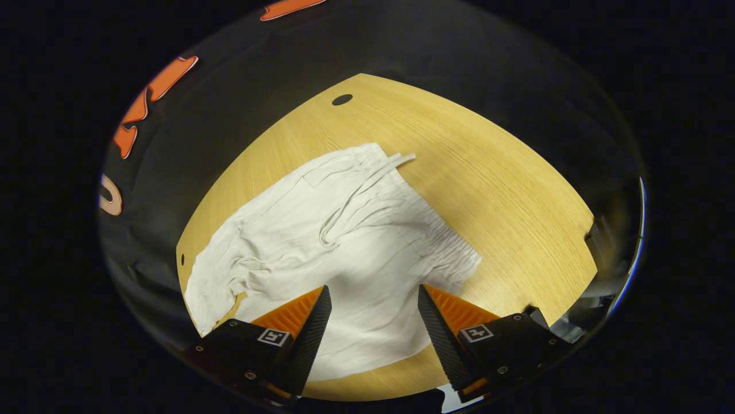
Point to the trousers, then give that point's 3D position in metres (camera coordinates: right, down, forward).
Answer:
(339, 253), at (-0.033, 0.052, 0.197)

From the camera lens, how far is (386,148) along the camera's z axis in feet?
0.82

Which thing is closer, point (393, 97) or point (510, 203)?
point (510, 203)

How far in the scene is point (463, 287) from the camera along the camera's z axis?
0.15 meters

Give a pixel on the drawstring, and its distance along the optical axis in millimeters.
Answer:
[382,172], 219 millimeters

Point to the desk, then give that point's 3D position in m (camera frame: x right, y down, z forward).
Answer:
(506, 190), at (0.166, -0.029, 0.176)

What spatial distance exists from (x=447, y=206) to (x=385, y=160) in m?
0.10

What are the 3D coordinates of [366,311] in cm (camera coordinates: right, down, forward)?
(-0.3, 11.7, 16.4)

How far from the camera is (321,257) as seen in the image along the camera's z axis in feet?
0.67

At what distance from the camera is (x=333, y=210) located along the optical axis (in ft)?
0.74

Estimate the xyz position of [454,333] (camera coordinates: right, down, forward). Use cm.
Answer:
(4.5, 7.2, 6.8)

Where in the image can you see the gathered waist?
(442, 241)

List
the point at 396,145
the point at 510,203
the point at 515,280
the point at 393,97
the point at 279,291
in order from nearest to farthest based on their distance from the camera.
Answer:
the point at 515,280, the point at 510,203, the point at 279,291, the point at 396,145, the point at 393,97

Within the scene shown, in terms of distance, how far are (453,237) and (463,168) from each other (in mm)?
103

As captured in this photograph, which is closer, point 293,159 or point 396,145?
point 396,145

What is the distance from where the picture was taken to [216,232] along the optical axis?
0.957 ft

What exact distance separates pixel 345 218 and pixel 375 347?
17.2cm

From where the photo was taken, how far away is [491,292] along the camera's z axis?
0.14 metres

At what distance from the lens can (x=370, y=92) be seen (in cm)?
32.2

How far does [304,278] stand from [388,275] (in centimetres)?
10.4

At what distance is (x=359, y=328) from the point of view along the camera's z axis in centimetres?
15.6
